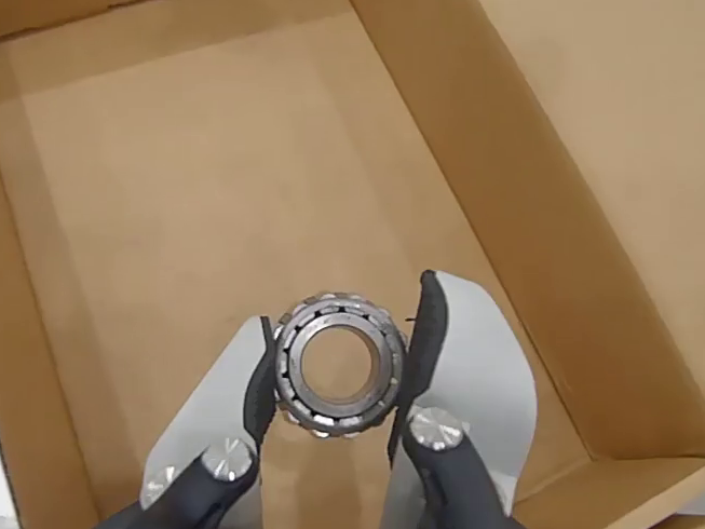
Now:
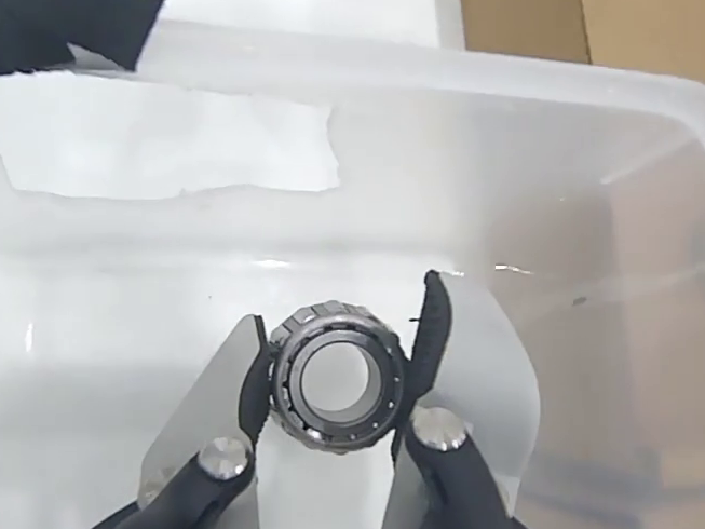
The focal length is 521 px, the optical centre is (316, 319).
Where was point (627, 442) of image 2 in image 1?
out of view
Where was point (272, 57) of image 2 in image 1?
out of view
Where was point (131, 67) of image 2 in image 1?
out of view
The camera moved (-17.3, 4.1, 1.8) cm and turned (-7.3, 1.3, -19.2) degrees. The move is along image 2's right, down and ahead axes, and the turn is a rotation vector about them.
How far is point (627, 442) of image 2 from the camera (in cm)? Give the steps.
Same point in image 1: out of view, so can't triangulate
Depth ≈ 11.9 cm
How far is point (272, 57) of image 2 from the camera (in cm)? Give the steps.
Same point in image 1: out of view, so can't triangulate
Depth ≈ 8.6 cm
